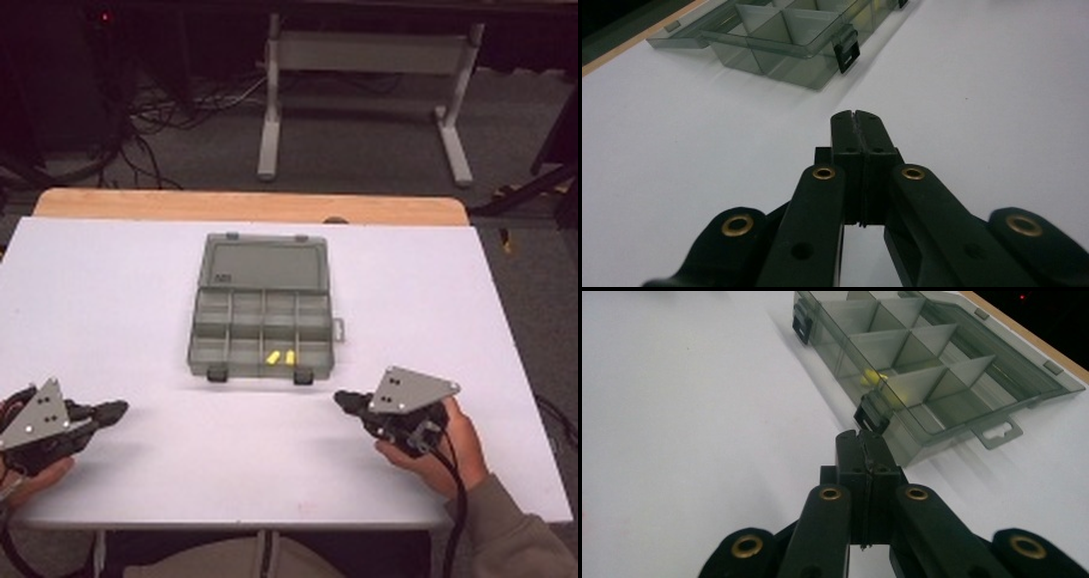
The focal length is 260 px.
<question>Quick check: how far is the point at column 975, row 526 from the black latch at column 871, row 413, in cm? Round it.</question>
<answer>10 centimeters</answer>
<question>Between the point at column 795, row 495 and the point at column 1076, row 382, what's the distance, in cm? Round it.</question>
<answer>37 centimeters</answer>
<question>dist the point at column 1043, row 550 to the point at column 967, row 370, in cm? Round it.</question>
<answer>19 centimeters</answer>
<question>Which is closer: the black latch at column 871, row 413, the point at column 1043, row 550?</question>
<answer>the point at column 1043, row 550</answer>
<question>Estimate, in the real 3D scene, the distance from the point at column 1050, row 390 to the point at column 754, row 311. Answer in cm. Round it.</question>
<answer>33 centimeters</answer>
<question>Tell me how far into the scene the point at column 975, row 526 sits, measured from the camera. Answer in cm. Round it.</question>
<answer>17 centimeters</answer>
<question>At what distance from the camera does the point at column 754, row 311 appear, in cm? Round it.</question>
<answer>26 centimeters</answer>
